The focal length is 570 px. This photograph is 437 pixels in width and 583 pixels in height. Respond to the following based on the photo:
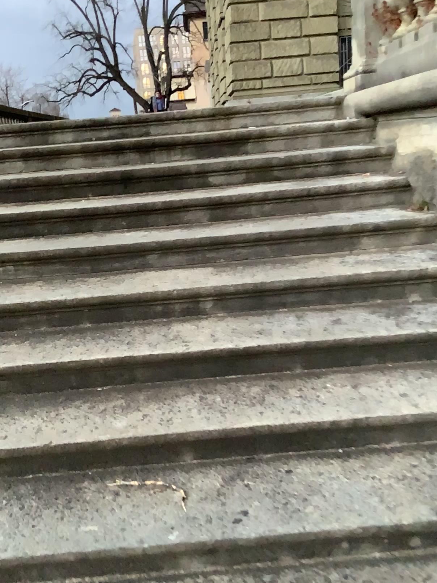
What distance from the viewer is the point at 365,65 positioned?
12.3 feet

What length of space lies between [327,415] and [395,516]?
0.36 m

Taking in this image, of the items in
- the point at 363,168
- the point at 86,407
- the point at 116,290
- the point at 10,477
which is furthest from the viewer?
the point at 363,168

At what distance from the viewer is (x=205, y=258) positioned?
2.56 m

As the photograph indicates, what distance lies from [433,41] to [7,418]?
2557mm

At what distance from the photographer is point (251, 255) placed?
2.55 m

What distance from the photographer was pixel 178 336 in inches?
85.0

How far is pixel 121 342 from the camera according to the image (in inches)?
84.2

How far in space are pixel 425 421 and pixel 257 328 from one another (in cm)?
67

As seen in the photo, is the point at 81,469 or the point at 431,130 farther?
the point at 431,130

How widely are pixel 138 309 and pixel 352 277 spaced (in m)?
0.90

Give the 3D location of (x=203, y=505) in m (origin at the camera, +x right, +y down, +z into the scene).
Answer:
(-0.04, 0.61, 1.64)

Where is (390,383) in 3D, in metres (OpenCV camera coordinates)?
(0.59, 0.32, 1.99)

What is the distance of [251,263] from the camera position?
247 cm

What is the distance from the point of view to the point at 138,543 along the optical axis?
1566 millimetres

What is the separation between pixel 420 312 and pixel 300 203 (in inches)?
36.5

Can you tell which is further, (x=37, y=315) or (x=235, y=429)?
(x=37, y=315)

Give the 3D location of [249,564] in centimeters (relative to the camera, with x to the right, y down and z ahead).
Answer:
(9, 76, 160)

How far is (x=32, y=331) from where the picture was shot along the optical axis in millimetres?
2251

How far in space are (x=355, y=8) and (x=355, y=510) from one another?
337 centimetres

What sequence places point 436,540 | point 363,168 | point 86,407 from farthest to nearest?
point 363,168 → point 86,407 → point 436,540

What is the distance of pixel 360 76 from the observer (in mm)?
3842

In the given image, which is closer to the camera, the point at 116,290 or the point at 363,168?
the point at 116,290
